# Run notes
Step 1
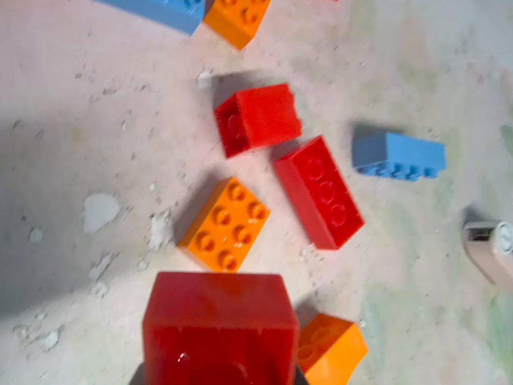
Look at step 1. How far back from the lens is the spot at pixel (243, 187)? 7.8 in.
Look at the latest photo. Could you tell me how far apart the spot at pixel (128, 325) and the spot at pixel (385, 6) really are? 12.7 in.
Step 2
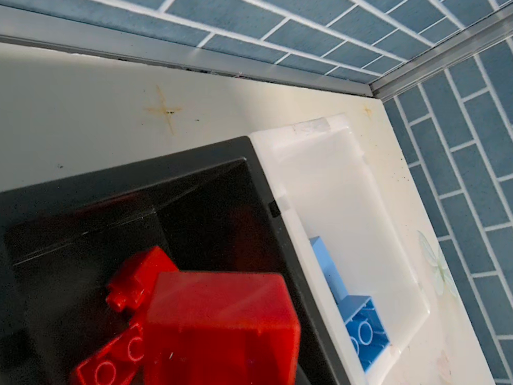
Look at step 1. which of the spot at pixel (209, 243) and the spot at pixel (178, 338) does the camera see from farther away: The spot at pixel (209, 243).
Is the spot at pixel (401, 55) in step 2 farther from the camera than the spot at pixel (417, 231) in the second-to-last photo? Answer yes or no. Yes.
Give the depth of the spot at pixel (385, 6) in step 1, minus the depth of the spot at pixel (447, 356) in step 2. -5.7 in.
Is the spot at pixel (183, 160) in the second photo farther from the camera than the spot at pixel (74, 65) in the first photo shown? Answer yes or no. No.
